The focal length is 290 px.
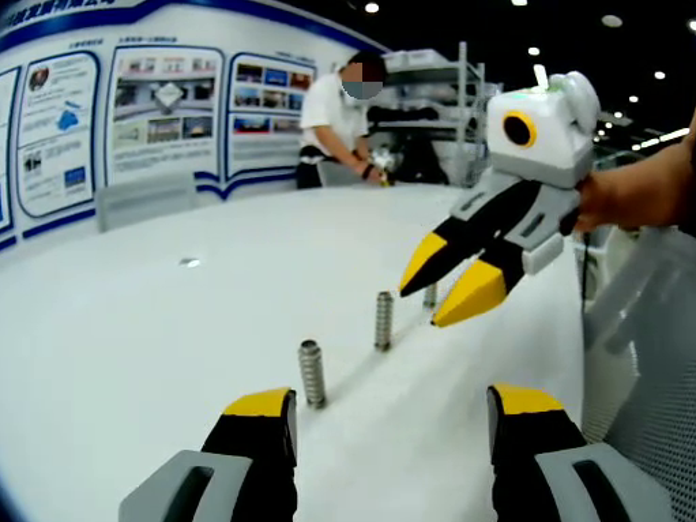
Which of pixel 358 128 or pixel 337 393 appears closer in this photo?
pixel 337 393

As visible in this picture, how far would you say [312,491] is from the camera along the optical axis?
0.13m

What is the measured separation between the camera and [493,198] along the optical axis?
0.620 ft

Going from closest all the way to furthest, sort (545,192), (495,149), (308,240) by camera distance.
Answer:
(545,192)
(495,149)
(308,240)

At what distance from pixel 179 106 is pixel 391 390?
93.41 inches

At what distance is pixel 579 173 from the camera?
0.14 m

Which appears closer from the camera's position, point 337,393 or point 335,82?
point 337,393

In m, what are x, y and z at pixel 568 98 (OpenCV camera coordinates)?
(0.140, -0.108, 0.125)

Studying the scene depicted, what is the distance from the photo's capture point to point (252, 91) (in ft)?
7.03

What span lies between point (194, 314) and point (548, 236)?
370 mm

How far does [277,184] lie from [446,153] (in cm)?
164.5

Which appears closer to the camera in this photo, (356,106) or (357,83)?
(357,83)

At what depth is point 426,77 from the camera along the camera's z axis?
247.5 cm

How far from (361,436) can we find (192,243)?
572 mm

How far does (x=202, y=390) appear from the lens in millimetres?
208

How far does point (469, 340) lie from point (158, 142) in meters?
2.31

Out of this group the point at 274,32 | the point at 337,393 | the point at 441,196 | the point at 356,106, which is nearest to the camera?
the point at 337,393

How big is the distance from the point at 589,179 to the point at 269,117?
2710mm

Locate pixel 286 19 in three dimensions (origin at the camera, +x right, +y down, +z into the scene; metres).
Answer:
(-0.692, -2.303, 2.029)

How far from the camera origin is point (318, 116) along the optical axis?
1.34m

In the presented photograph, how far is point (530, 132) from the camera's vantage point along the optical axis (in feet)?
0.48

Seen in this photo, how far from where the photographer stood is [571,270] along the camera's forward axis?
43.1cm

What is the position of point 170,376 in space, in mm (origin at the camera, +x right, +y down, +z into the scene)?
(-168, 106, 217)
